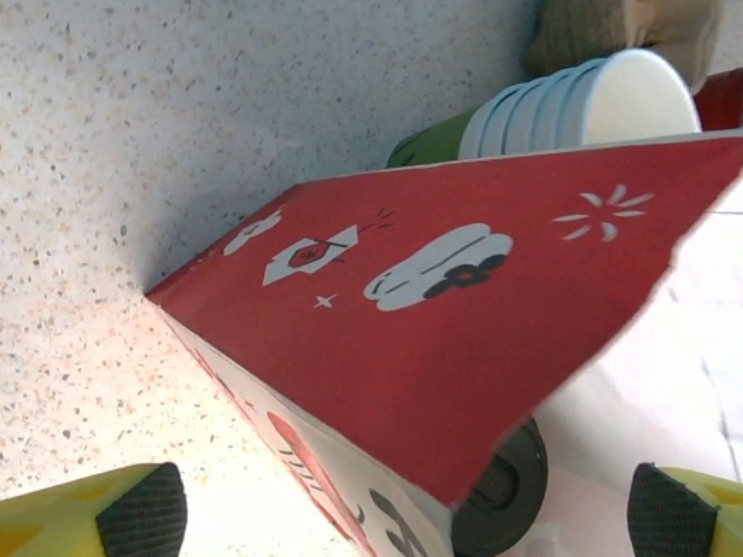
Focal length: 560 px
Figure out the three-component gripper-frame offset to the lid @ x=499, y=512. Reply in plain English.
The TCP reaches the lid @ x=499, y=512 after a tool-frame translation of 1.8 in to the right, 5.7 in down and 4.8 in forward.

